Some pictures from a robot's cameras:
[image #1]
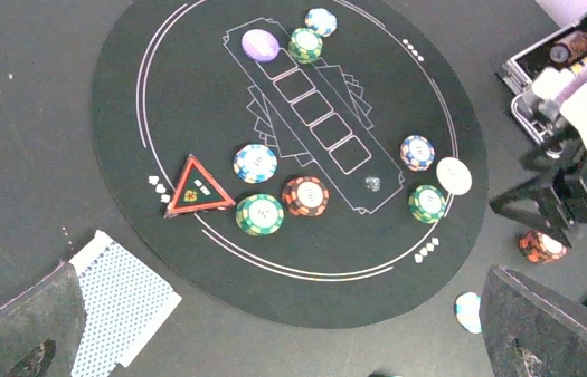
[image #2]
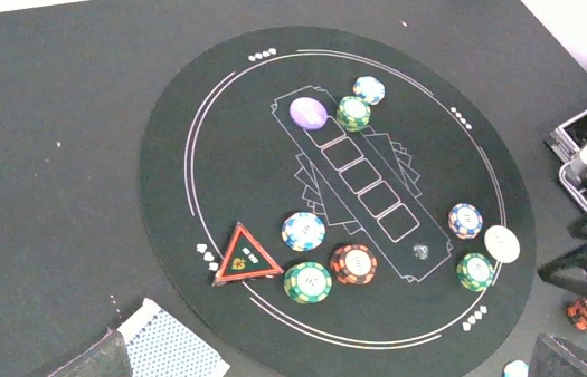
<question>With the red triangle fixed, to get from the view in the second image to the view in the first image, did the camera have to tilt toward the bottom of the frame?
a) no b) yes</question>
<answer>b) yes</answer>
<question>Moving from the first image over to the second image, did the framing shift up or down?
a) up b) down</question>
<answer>a) up</answer>
